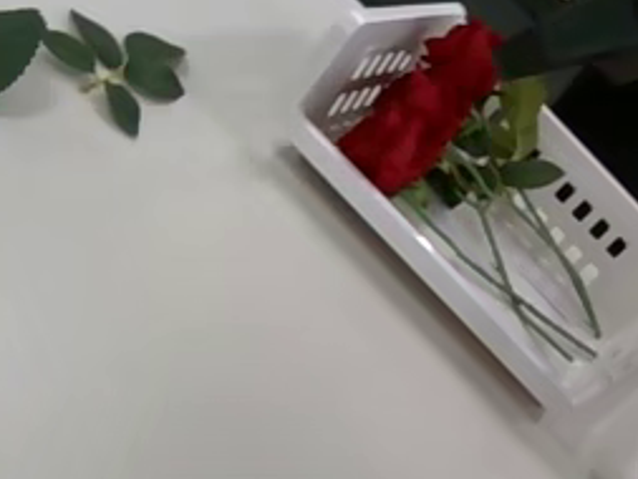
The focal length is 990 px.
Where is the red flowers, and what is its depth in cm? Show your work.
Location: (419, 112)
Edges: (401, 79), (457, 130)
Span in pixels = √((457 − 401)² + (130 − 79)²) = 76 px
Real span ≈ 6.4 cm
Distance from the camera = focal length × real span ÷ span in pixels = 990 × 6.4 ÷ 76 = 83.4 cm
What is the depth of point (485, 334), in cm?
77.1
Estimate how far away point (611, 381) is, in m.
0.77
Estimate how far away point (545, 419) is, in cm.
80.8
